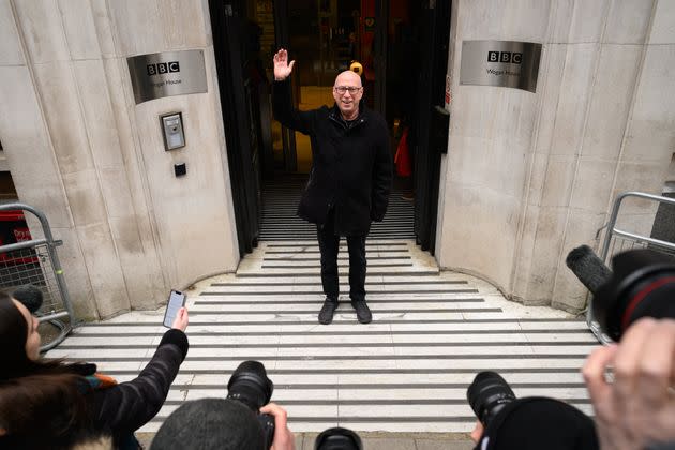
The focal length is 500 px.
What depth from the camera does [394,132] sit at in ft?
26.7

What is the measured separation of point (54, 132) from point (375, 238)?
310cm

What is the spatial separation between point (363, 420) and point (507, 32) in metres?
2.88

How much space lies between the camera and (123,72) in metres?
3.54

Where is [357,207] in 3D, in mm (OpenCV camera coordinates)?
(144, -129, 3629)

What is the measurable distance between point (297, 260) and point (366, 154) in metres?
1.76

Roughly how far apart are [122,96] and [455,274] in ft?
10.4

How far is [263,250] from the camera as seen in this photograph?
5.12 m

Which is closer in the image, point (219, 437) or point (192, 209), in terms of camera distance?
point (219, 437)

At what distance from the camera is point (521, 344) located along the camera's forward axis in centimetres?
374

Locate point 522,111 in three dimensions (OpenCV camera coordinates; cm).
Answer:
(139, -85, 375)

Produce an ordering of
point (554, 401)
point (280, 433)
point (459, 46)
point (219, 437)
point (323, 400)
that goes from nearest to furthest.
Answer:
point (219, 437) < point (554, 401) < point (280, 433) < point (323, 400) < point (459, 46)

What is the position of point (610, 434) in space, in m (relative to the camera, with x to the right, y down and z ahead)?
(0.42, 0.32, 0.76)

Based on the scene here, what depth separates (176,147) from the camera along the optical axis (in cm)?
399

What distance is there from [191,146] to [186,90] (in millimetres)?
446

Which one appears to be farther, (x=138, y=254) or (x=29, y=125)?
(x=138, y=254)

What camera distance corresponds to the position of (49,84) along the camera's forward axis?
11.0ft

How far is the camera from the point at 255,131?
6035mm

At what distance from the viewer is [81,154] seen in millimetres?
3600

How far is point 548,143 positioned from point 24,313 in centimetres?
341

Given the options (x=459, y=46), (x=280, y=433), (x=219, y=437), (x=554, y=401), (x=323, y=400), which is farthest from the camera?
(x=459, y=46)

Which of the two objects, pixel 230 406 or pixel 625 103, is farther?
pixel 625 103

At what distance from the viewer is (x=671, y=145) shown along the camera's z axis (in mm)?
3471
